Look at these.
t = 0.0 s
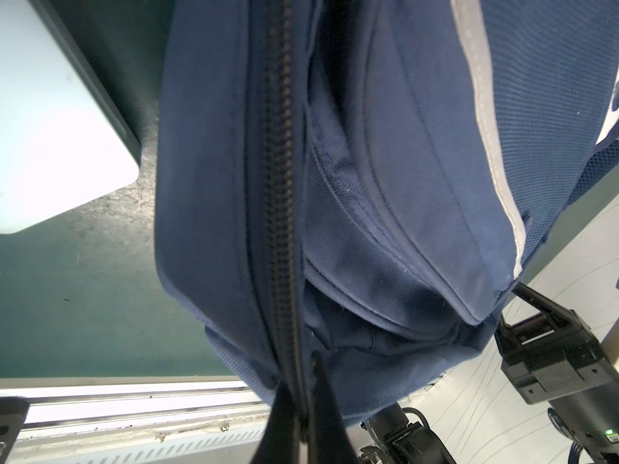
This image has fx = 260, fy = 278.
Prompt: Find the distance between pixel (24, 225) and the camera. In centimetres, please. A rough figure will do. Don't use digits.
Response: twelve centimetres

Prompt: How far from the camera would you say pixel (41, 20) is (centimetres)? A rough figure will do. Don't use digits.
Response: eight centimetres

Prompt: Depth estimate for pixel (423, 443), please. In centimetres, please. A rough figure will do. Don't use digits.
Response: forty-four centimetres

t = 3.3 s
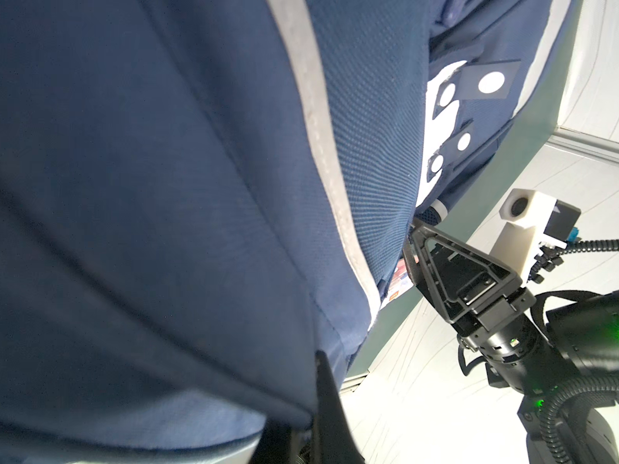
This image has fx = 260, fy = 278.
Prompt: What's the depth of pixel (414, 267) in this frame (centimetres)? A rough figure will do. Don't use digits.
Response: twenty-five centimetres

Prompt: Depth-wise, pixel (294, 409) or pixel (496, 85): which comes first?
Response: pixel (294, 409)

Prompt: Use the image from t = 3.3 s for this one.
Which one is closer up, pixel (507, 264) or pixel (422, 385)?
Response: pixel (507, 264)

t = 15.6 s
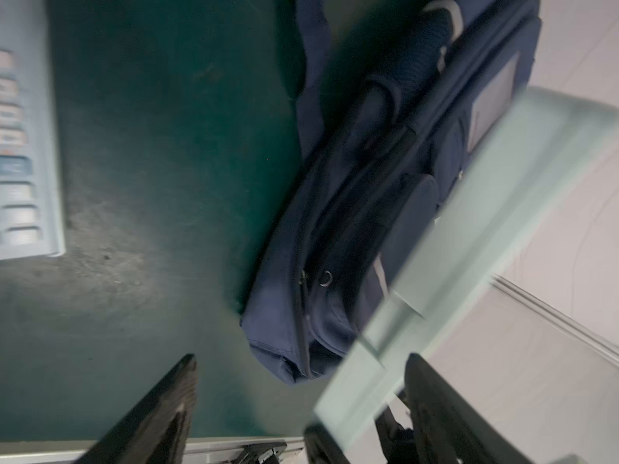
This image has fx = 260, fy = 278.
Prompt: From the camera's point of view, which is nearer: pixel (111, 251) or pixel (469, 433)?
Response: pixel (469, 433)

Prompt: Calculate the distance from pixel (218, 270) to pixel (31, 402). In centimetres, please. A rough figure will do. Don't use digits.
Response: fourteen centimetres

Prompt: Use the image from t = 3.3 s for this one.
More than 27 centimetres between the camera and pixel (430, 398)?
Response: yes

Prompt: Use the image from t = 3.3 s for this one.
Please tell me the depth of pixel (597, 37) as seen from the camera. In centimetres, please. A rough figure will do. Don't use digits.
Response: forty centimetres

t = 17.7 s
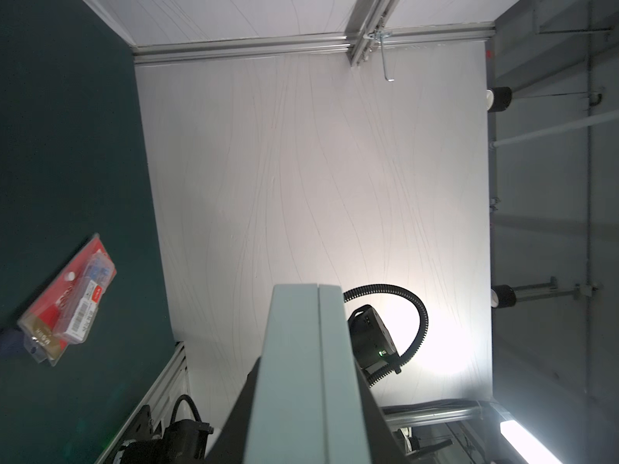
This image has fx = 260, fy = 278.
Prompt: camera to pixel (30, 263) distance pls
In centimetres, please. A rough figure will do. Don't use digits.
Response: thirty-one centimetres

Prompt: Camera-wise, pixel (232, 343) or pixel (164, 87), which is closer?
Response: pixel (164, 87)

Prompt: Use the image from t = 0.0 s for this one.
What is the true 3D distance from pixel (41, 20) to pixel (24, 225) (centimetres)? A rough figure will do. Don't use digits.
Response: nine centimetres

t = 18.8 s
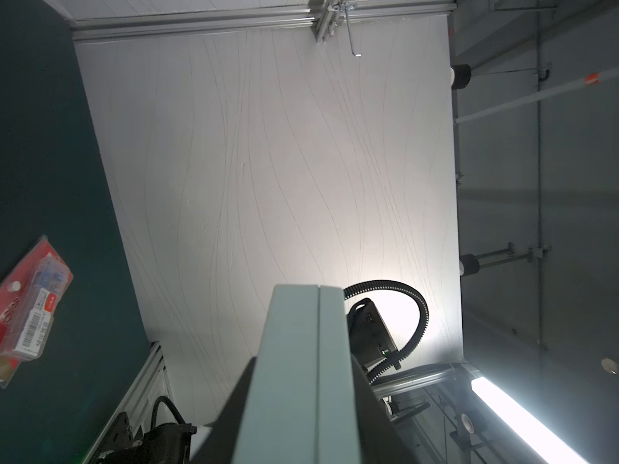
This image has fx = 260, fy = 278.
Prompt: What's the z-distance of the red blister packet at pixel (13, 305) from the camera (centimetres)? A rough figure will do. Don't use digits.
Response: thirty-one centimetres

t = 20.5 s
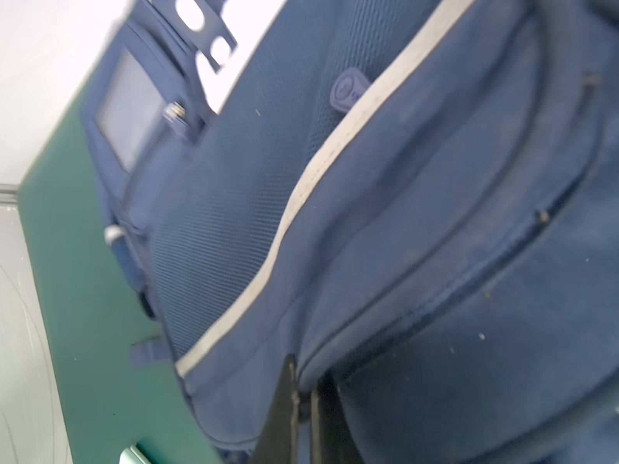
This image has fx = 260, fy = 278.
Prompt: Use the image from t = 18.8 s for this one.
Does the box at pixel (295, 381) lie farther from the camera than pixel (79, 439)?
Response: no

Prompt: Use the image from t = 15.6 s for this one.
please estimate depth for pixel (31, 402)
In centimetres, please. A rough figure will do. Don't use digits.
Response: seventeen centimetres

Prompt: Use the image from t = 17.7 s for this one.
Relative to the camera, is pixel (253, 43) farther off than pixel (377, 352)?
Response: yes

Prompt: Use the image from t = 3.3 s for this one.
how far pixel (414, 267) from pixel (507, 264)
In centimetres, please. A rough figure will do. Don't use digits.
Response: eight centimetres

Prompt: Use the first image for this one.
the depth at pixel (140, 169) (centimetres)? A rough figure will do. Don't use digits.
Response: thirteen centimetres

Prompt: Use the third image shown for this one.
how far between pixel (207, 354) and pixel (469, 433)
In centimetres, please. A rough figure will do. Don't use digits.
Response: twenty-six centimetres

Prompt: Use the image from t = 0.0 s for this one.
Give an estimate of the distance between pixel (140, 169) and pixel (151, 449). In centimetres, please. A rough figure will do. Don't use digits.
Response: twenty-nine centimetres

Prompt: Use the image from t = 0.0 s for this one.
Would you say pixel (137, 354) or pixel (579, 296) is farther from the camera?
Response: pixel (579, 296)

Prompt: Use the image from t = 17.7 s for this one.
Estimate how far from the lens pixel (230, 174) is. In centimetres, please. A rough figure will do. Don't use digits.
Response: sixty-nine centimetres

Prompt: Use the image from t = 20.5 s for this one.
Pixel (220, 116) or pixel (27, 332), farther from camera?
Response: pixel (27, 332)

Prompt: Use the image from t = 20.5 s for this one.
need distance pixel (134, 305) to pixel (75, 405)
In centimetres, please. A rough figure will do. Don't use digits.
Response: twenty-two centimetres

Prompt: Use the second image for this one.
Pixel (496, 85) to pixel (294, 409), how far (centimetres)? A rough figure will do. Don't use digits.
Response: twenty-three centimetres

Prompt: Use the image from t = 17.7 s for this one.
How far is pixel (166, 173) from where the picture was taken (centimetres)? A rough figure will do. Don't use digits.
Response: sixty-seven centimetres

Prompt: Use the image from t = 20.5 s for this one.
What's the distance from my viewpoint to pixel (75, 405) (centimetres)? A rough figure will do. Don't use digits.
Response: thirty-nine centimetres

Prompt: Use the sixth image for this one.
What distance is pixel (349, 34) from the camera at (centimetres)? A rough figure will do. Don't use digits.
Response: nine centimetres

